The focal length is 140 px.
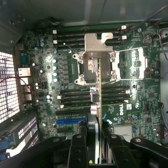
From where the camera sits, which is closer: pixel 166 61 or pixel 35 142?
pixel 35 142

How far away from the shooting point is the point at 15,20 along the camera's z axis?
0.738 feet

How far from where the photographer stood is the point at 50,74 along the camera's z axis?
30.6cm

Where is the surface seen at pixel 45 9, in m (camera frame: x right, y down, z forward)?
(-0.062, -0.120, 0.223)

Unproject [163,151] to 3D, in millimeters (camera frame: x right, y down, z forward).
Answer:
(51, 43, 86)

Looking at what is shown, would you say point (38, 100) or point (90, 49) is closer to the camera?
point (90, 49)

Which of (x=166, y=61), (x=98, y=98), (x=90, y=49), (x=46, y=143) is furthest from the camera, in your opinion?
(x=166, y=61)

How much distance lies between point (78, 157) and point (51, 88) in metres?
0.240

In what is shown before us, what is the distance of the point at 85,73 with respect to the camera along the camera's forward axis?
304 millimetres

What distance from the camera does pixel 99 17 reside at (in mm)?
265

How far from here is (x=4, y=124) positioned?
0.218m

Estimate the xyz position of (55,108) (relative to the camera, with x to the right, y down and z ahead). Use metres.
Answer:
(-0.064, 0.057, 0.312)

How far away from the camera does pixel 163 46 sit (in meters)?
0.315

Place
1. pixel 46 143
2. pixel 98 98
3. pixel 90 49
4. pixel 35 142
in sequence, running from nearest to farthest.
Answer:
pixel 46 143 → pixel 90 49 → pixel 98 98 → pixel 35 142

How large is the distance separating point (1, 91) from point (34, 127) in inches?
4.43

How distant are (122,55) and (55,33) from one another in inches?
5.83

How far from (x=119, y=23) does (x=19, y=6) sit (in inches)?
7.63

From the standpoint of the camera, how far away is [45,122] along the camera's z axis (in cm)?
31.6

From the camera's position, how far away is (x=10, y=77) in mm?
225

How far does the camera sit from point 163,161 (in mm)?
81

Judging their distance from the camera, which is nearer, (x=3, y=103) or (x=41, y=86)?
(x=3, y=103)

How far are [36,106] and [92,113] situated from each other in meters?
0.198

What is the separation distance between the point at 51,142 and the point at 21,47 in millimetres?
236
